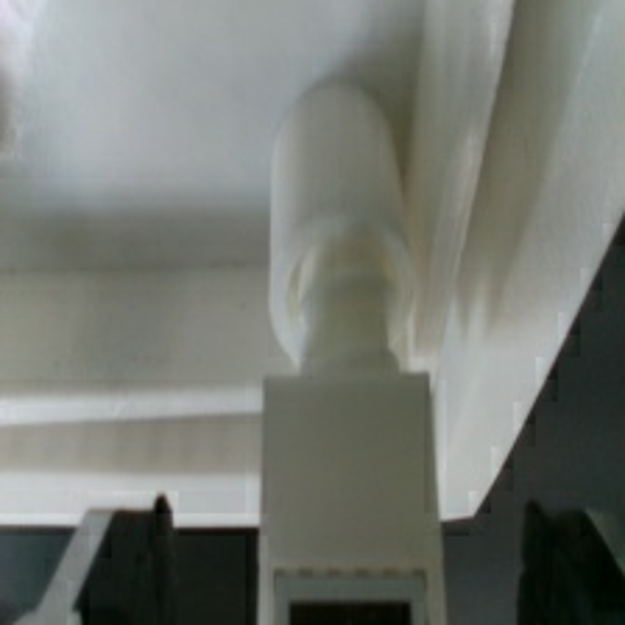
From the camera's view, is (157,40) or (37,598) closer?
(157,40)

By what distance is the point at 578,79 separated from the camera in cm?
8.2

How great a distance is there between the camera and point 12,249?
0.130 m

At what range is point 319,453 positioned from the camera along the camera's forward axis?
3.13 inches

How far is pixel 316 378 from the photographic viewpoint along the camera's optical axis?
3.26 inches

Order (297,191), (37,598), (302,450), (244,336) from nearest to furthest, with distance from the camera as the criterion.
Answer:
(302,450) → (297,191) → (244,336) → (37,598)

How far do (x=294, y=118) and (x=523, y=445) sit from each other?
5.49 inches

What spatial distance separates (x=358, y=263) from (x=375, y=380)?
18mm

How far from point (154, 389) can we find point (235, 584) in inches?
5.94

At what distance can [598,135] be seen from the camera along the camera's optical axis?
0.088 meters

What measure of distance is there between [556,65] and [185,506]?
123mm

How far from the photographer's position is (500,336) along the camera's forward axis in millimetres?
114

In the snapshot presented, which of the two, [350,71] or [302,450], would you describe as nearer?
[302,450]

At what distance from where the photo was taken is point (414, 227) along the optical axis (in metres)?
0.115

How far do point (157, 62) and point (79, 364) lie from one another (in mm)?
50

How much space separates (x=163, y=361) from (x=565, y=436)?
16.6 centimetres

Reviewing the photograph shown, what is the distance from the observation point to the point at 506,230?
10.0cm

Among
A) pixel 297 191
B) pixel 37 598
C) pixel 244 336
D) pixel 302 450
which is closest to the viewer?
pixel 302 450

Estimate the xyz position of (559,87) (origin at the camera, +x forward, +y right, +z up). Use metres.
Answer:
(0.083, 0.046, 0.023)

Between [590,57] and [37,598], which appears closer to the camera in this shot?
[590,57]

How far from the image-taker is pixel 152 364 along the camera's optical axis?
11.9 centimetres

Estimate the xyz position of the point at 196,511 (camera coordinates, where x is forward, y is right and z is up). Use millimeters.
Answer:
(145, -40, -38)

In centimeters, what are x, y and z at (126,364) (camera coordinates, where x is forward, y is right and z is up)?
(11.9, -5.1, -0.9)
